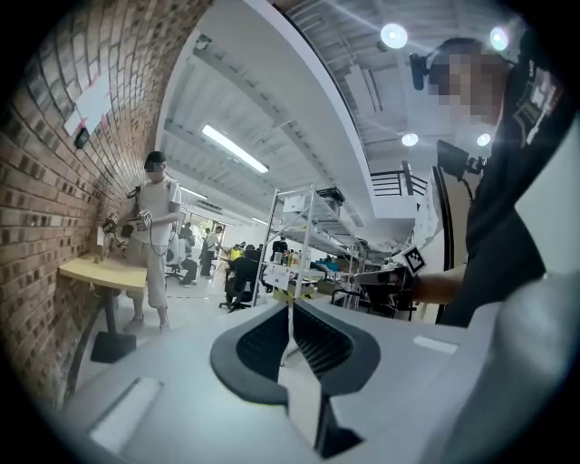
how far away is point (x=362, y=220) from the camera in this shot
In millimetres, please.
Its depth is about 3561 millimetres.
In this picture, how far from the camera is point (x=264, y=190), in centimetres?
339.0 centimetres, roughly.
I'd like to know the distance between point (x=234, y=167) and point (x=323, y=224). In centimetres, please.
I get 218.5 centimetres.
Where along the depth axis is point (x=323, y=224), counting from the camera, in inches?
92.5 inches.
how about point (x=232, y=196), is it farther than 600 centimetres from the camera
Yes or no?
No
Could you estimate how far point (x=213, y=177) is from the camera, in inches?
The depth is 130.6 inches.
